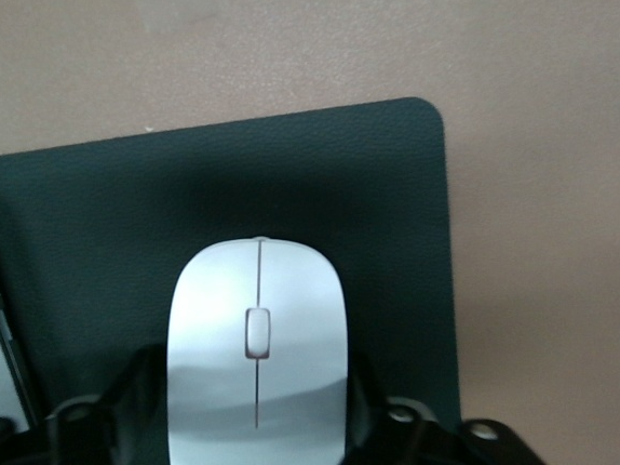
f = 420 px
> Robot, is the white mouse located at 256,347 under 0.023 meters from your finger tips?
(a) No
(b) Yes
a
